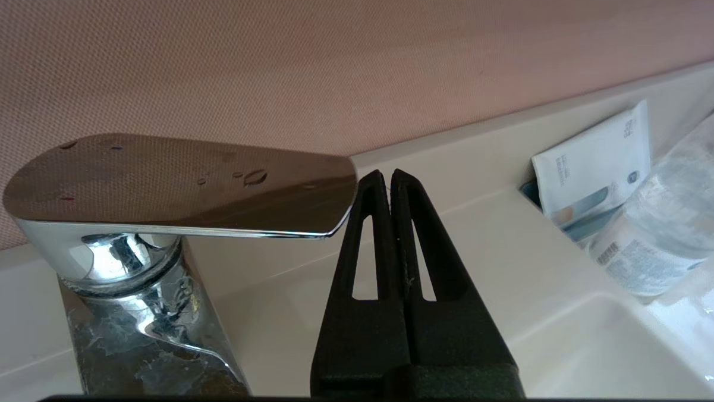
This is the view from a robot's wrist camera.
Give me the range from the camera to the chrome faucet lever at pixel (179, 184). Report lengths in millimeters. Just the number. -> 111
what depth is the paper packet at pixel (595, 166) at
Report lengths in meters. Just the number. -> 0.35
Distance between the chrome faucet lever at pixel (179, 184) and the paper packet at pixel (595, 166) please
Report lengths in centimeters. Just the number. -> 35
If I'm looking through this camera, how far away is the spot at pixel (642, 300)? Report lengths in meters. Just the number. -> 0.31
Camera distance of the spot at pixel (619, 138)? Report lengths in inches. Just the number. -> 14
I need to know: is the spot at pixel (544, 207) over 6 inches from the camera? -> Yes
